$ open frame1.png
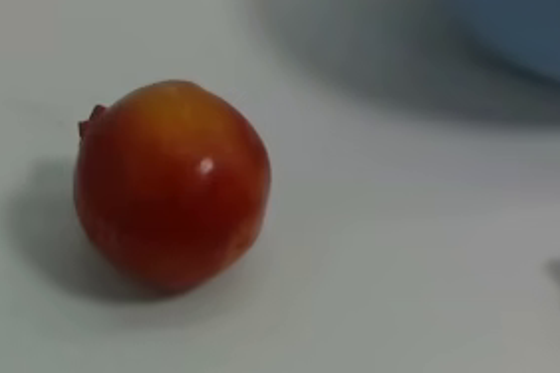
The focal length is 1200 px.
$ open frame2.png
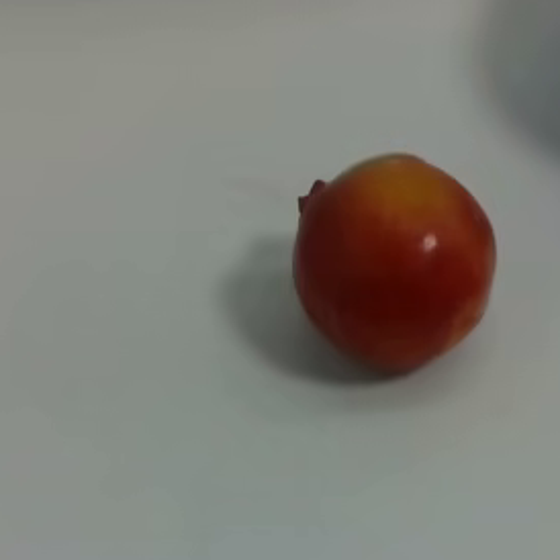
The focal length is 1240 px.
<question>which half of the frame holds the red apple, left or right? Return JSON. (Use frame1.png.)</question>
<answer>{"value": "left"}</answer>
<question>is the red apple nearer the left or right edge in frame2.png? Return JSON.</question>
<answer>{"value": "right"}</answer>
